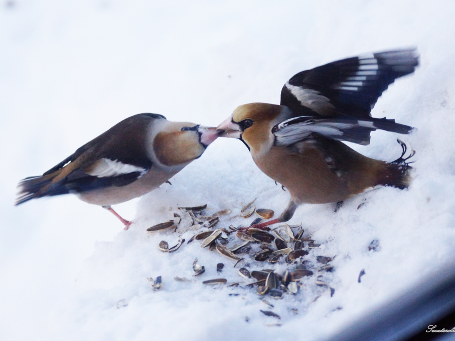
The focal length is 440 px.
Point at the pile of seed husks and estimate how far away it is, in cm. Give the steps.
Location: (248, 250)
Edge pixels: (147, 230), (331, 270)
Size in pixels = sqrt((331 - 147)^2 + (270 - 230)^2) = 188 px
Actual size ≈ 14.3 cm
Distance = focal length * actual size / size in pixels = 440 * 14.3 / 188 = 33.5 cm
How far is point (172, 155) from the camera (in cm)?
35.1
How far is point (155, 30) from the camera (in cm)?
43.2
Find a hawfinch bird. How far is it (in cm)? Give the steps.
Location: (123, 163)
Edge pixels: (15, 203), (215, 130)
Size in pixels = sqrt((215 - 15)^2 + (203 - 130)^2) = 213 px
Actual size ≈ 16.9 cm
Distance = focal length * actual size / size in pixels = 440 * 16.9 / 213 = 34.9 cm
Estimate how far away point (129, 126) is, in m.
0.36
